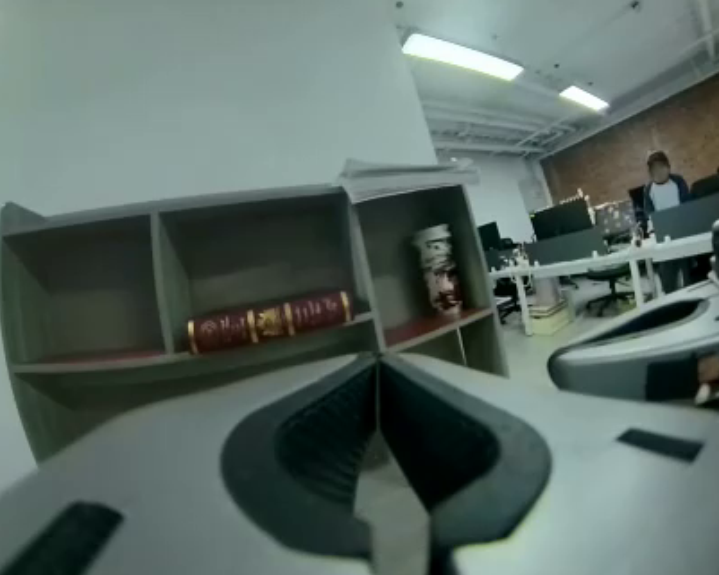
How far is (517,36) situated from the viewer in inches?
59.23

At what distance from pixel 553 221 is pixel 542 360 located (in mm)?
1256

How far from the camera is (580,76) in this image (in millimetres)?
2044

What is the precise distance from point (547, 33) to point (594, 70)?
1286 millimetres

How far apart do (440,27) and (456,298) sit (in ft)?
7.279

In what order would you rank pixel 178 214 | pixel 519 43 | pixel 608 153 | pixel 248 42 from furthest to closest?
1. pixel 608 153
2. pixel 519 43
3. pixel 248 42
4. pixel 178 214

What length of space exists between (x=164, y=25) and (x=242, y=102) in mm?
354

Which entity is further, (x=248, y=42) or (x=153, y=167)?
(x=248, y=42)

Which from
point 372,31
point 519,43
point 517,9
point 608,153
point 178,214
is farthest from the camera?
point 608,153

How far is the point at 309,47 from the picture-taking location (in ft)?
1.764

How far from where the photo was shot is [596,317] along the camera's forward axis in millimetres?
2269

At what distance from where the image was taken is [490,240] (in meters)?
2.850

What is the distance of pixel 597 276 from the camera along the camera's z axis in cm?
232.7

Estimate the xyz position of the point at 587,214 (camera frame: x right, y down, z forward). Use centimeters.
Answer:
(188.3, -51.4, 175.5)

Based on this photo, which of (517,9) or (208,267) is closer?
(208,267)

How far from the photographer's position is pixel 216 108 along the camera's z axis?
474 mm

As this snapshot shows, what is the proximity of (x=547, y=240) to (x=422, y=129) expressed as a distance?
2204 mm

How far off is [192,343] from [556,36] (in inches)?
130.54

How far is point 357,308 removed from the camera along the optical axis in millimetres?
500

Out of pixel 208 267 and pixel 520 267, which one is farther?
pixel 520 267

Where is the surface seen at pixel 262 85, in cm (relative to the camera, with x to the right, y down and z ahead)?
(-24.0, -46.0, 50.4)

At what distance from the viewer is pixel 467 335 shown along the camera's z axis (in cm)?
60.6

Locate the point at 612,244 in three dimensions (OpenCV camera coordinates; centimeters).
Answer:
(206.8, -23.9, 169.7)
